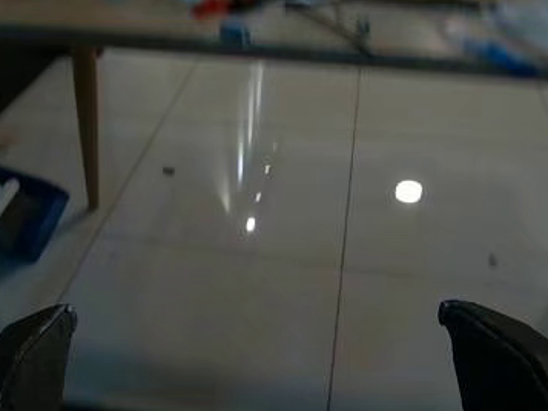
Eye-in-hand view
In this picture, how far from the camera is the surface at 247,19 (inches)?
21.6

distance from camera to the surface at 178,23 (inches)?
21.6

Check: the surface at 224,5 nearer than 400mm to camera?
Nope

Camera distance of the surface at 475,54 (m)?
0.504

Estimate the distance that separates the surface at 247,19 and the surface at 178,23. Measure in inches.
2.4

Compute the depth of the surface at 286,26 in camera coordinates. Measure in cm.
53.6

